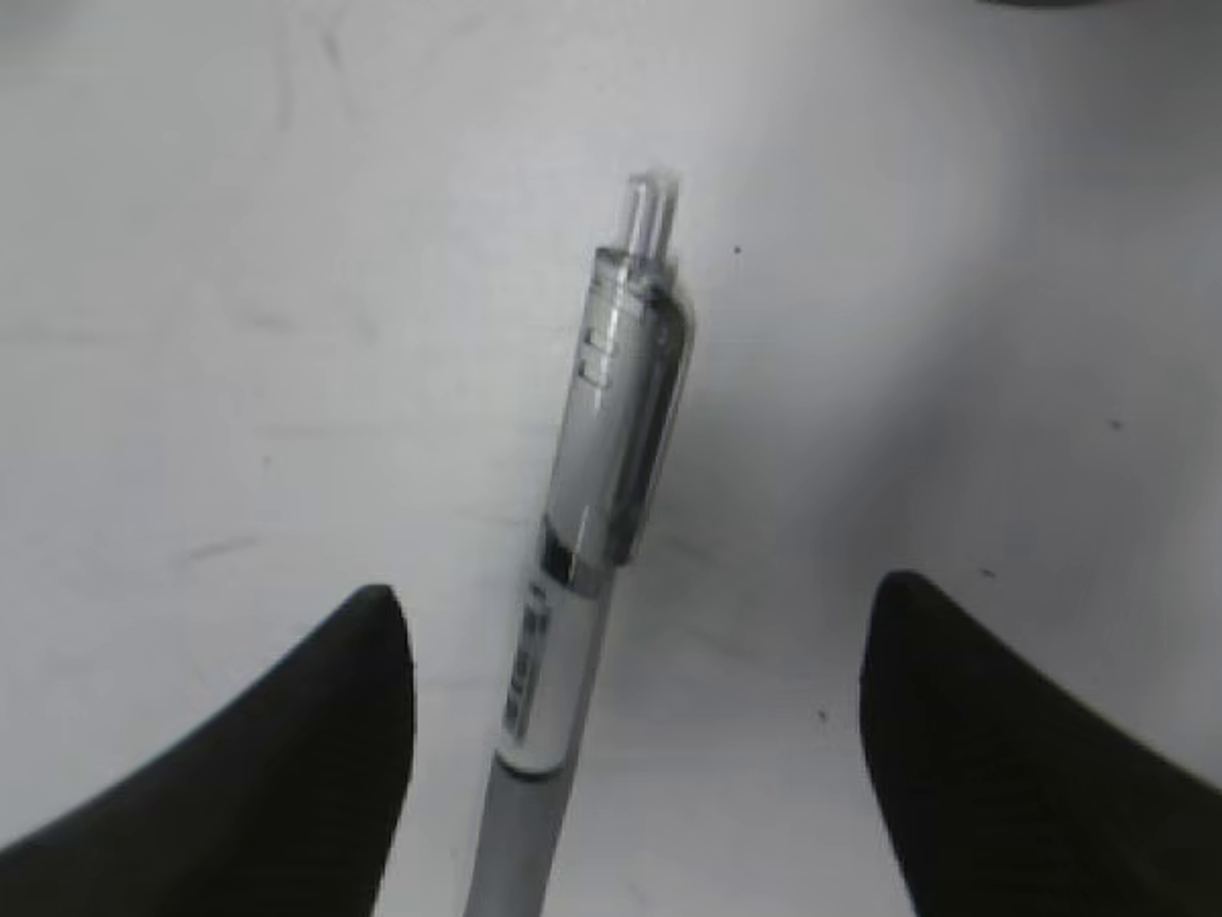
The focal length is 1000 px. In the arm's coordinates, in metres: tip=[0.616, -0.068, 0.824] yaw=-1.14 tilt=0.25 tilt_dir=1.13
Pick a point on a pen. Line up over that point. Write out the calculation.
Pen: at (585, 591)
Spot straight below the gripper: (677, 544)
Offset right in the picture ≈ -0.014 m
Offset up in the picture ≈ -0.006 m
Picture right, in the arm's axes = (cos(yaw), sin(yaw)) = (cos(-1.14), sin(-1.14)) = (0.418, -0.909)
Picture up, in the arm's axes = (-sin(yaw), cos(yaw)) = (0.909, 0.418)
Move = offset right × picture right + offset up × picture up = -0.014 × (0.418, -0.909) + (-0.006) × (0.909, 0.418) = (-0.011, 0.010) m
Goal = tip + move = (0.616, -0.068) + (-0.011, 0.010) = (0.605, -0.058) m
Length of the move = √((-0.011)² + 0.010²) = 0.015 m
Lined up to begin with (within 0.02 m)? 0.015 < 0.02, so yes
